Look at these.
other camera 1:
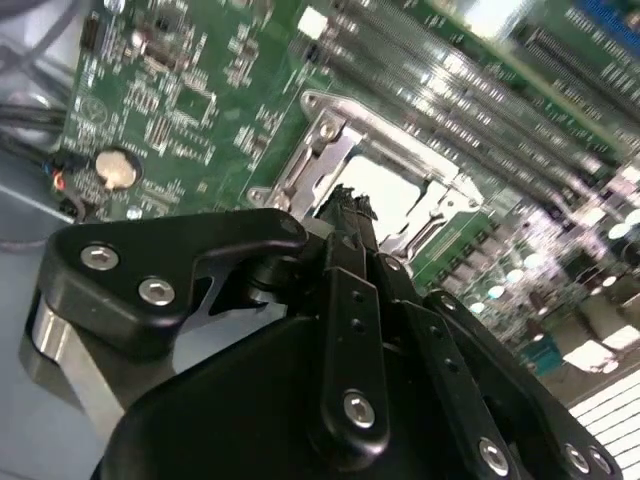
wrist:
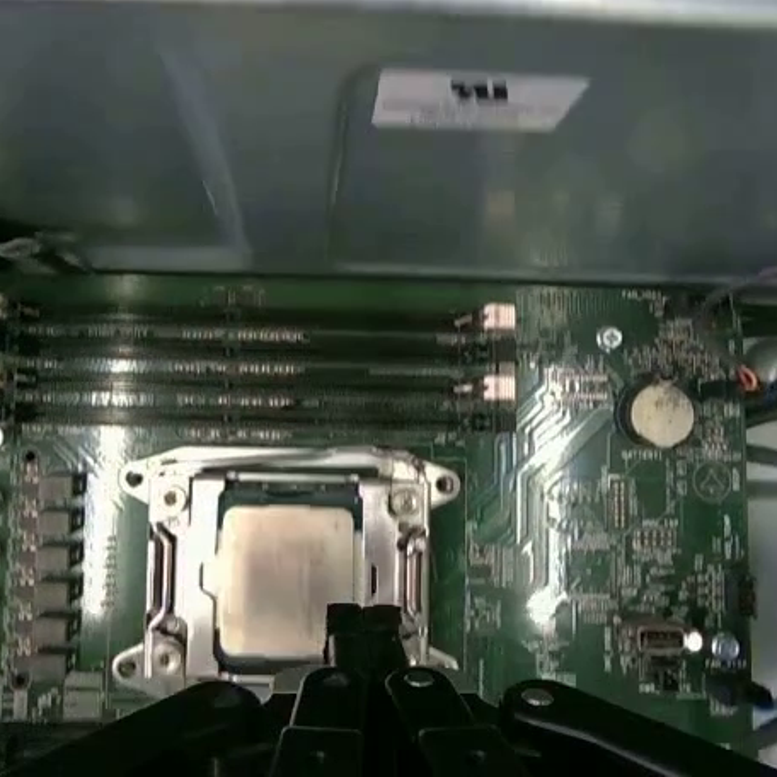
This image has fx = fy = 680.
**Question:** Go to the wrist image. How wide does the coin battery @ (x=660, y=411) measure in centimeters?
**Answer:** 2.3 centimeters.

